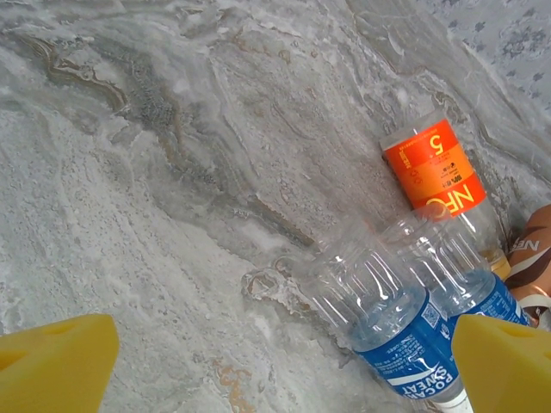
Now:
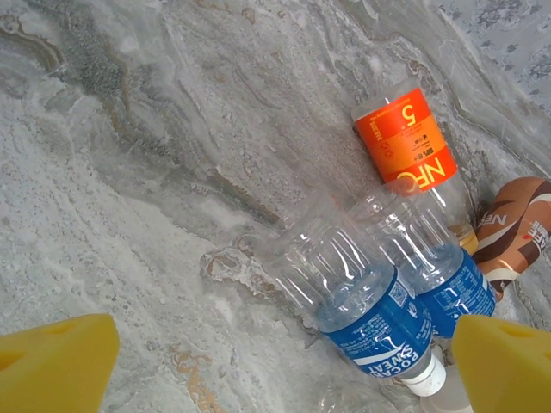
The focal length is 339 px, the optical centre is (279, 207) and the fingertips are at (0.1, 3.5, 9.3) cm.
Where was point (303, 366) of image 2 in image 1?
[337, 386]
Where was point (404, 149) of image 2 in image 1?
[432, 176]
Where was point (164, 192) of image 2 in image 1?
[210, 216]
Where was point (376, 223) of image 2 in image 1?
[407, 245]
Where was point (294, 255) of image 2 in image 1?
[328, 276]
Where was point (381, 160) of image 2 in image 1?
[411, 187]
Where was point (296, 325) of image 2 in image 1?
[330, 345]
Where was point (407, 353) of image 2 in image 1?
[441, 374]
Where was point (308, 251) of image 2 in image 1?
[344, 272]
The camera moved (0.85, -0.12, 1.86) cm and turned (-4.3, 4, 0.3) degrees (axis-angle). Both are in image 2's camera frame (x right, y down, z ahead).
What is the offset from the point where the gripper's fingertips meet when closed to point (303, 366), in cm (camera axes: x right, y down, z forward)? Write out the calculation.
Same point in image 1: (337, 386)
Lens distortion: small
Corrected for the turn = (337, 386) rotated by (4.3, -4, -0.3) degrees = (312, 353)
Parallax in y = 353 - 366 = -13 px
Pixels from centre = 353 - 207 = 146 px
Depth = (focal length * move down - pixels from centre * move ahead) / parallax = (339 * (-0.12) - 146 * 1.86) / (-13) = (-40.68 - 271.56) / (-13) = -312.24 / (-13) = 24.0 cm
Right of the camera ≈ 1.7 cm
Down from the camera ≈ 11.5 cm
Offset = (right, down, depth) - fingertips = (1.7, 11.5, 24.0) - (0.1, 3.5, 9.3) = (1.6, 8.0, 14.7) cm
If I closed now, would that point be between the fingertips? no
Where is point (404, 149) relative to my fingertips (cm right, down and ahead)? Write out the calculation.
Same point in image 1: (432, 176)
Lens distortion: small
Corrected for the turn = (432, 176) rotated by (4.3, -4, -0.3) degrees = (405, 151)
Parallax in y = 151 - 149 = 2 px, too small to triangulate
Depth by eye ≈ 26.6 cm
Right of the camera = (x - centre x) * depth / focal length = (404 - 279) * 26.6 / 339 = 9.8 cm
Down from the camera = (y - centre y) * depth / focal length = (149 - 207) * 26.6 / 339 = -4.6 cm
Offset = (right, down, depth) - fingertips = (9.8, -4.6, 26.6) - (0.1, 3.5, 9.3) = (9.7, -8.1, 17.3) cm
If I closed now, would that point be between the fingertips? no
